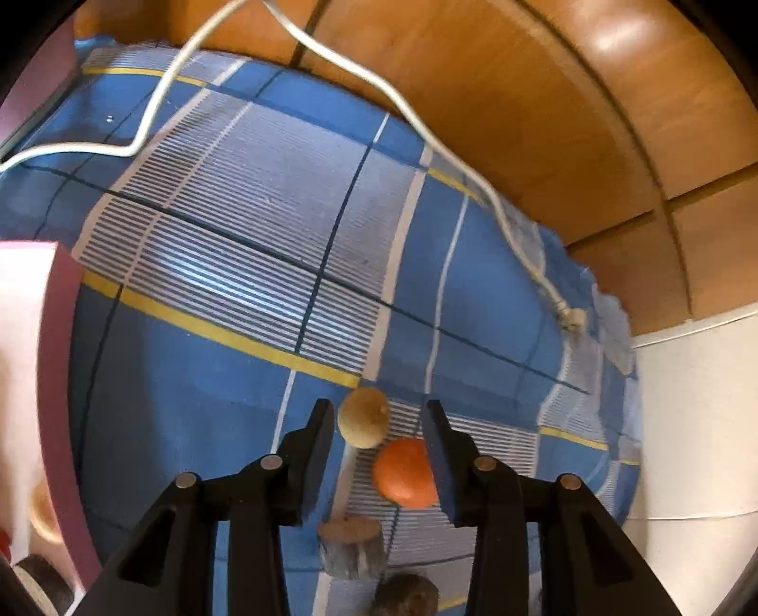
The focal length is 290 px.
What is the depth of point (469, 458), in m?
0.08
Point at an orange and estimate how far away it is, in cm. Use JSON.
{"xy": [405, 471], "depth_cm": 11.5}
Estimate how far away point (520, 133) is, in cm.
19.2
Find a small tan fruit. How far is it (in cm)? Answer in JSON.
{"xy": [363, 416], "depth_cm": 12.3}
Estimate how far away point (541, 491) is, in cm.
6.4
